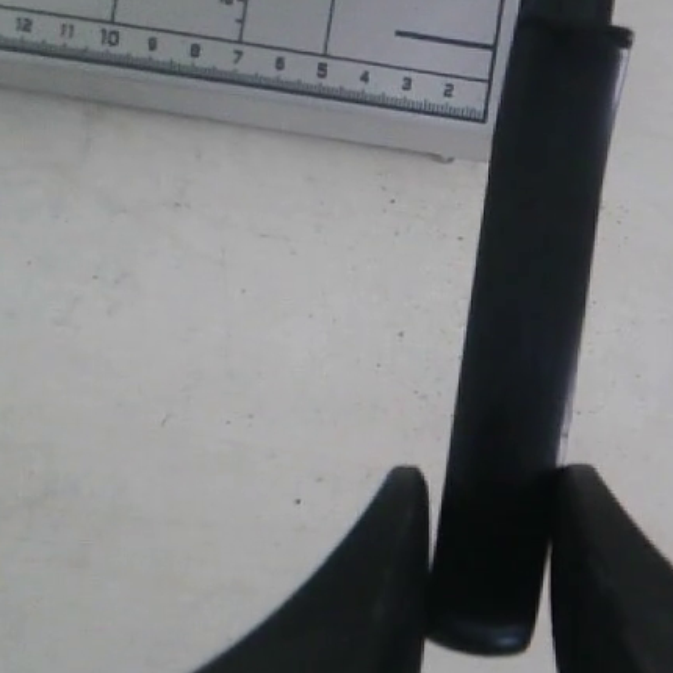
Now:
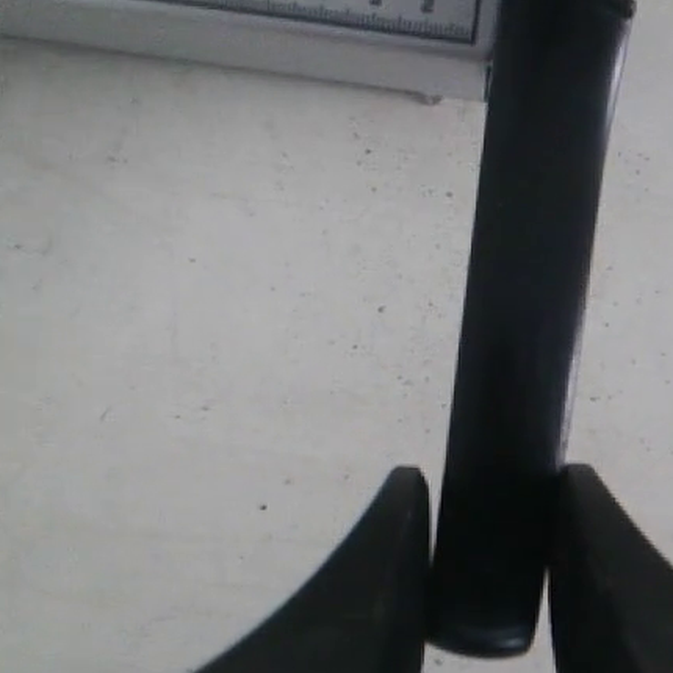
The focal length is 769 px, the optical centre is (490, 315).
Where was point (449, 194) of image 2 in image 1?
[460, 238]
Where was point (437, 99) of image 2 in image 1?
[451, 159]
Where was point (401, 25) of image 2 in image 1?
[426, 107]
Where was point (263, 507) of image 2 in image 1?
[298, 502]
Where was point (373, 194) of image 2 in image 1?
[396, 237]
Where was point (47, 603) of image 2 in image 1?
[110, 581]
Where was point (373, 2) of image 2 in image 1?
[404, 87]
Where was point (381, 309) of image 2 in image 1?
[400, 334]
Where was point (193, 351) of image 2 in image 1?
[241, 367]
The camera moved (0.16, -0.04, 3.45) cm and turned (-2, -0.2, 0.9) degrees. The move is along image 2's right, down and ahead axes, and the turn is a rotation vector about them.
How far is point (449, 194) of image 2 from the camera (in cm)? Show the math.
Same point in image 1: (460, 238)
Lens distortion: small
Corrected for the turn = (460, 238) rotated by (2, 0.2, -0.9) degrees = (461, 211)
Parallax in y = 211 - 194 = 17 px
Pixels from centre = 211 - 315 = -104 px
Depth = (focal length * move down - pixels from centre * move ahead) / parallax = (769 * (-0.04) - (-104) * 3.45) / 17 = (-30.76 - (-358.8)) / 17 = 328.04 / 17 = 19.3 cm
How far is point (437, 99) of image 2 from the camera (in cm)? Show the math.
Same point in image 1: (451, 159)
Lens distortion: small
Corrected for the turn = (451, 159) rotated by (2, 0.2, -0.9) degrees = (451, 131)
Parallax in y = 131 - 99 = 32 px
Pixels from centre = 131 - 315 = -184 px
Depth = (focal length * move down - pixels from centre * move ahead) / parallax = (769 * (-0.04) - (-184) * 3.45) / 32 = (-30.76 - (-634.8)) / 32 = 604.04 / 32 = 18.9 cm
